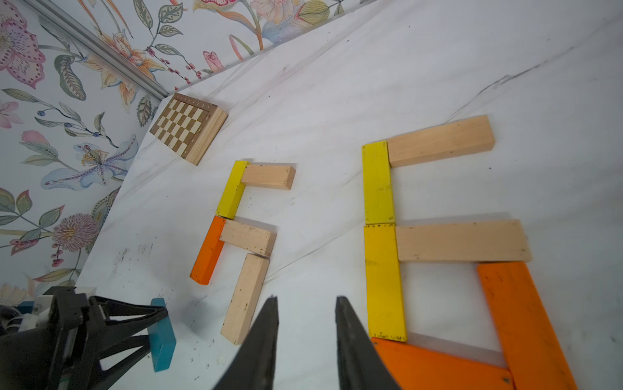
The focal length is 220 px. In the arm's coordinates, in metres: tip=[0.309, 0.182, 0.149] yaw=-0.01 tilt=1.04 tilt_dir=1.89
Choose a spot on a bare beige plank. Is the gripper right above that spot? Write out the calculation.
Bare beige plank: at (237, 324)
Going straight down, the gripper lands at: (372, 313)
Offset right in the picture ≈ -0.155 m
Offset up in the picture ≈ -0.012 m
Picture right, in the arm's axes = (cos(yaw), sin(yaw)) = (cos(-0.01), sin(-0.01)) = (1.000, -0.010)
Picture up, in the arm's axes = (-sin(yaw), cos(yaw)) = (0.010, 1.000)
Move = offset right · picture right + offset up · picture up = -0.155 · (1.000, -0.010) + (-0.012) · (0.010, 1.000) = (-0.155, -0.010) m
Goal = tip + move = (0.309, 0.182) + (-0.155, -0.010) = (0.154, 0.172) m
Length of the move = √((-0.155)² + (-0.010)²) = 0.155 m
Lined up (within 0.02 m)? 0.155 ≥ 0.02, so no
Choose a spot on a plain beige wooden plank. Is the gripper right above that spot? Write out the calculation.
Plain beige wooden plank: at (477, 241)
Going straight down, the gripper lands at: (372, 313)
Offset right in the picture ≈ 0.090 m
Offset up in the picture ≈ 0.048 m
Picture right, in the arm's axes = (cos(yaw), sin(yaw)) = (cos(-0.01), sin(-0.01)) = (1.000, -0.010)
Picture up, in the arm's axes = (-sin(yaw), cos(yaw)) = (0.010, 1.000)
Move = offset right · picture right + offset up · picture up = 0.090 · (1.000, -0.010) + 0.048 · (0.010, 1.000) = (0.090, 0.047) m
Goal = tip + move = (0.309, 0.182) + (0.090, 0.047) = (0.399, 0.229) m
Length of the move = √(0.090² + 0.047²) = 0.102 m
Lined up (within 0.02 m)? 0.102 ≥ 0.02, so no
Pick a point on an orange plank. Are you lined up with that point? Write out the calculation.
Orange plank: at (531, 347)
Going straight down, the gripper lands at: (372, 313)
Offset right in the picture ≈ 0.099 m
Offset up in the picture ≈ -0.017 m
Picture right, in the arm's axes = (cos(yaw), sin(yaw)) = (cos(-0.01), sin(-0.01)) = (1.000, -0.010)
Picture up, in the arm's axes = (-sin(yaw), cos(yaw)) = (0.010, 1.000)
Move = offset right · picture right + offset up · picture up = 0.099 · (1.000, -0.010) + (-0.017) · (0.010, 1.000) = (0.099, -0.018) m
Goal = tip + move = (0.309, 0.182) + (0.099, -0.018) = (0.408, 0.164) m
Length of the move = √(0.099² + (-0.018)²) = 0.101 m
Lined up (within 0.02 m)? 0.101 ≥ 0.02, so no
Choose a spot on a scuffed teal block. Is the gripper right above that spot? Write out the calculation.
Scuffed teal block: at (161, 333)
Going straight down, the gripper lands at: (372, 313)
Offset right in the picture ≈ -0.231 m
Offset up in the picture ≈ -0.021 m
Picture right, in the arm's axes = (cos(yaw), sin(yaw)) = (cos(-0.01), sin(-0.01)) = (1.000, -0.010)
Picture up, in the arm's axes = (-sin(yaw), cos(yaw)) = (0.010, 1.000)
Move = offset right · picture right + offset up · picture up = -0.231 · (1.000, -0.010) + (-0.021) · (0.010, 1.000) = (-0.231, -0.019) m
Goal = tip + move = (0.309, 0.182) + (-0.231, -0.019) = (0.078, 0.163) m
Length of the move = √((-0.231)² + (-0.019)²) = 0.232 m
Lined up (within 0.02 m)? 0.232 ≥ 0.02, so no
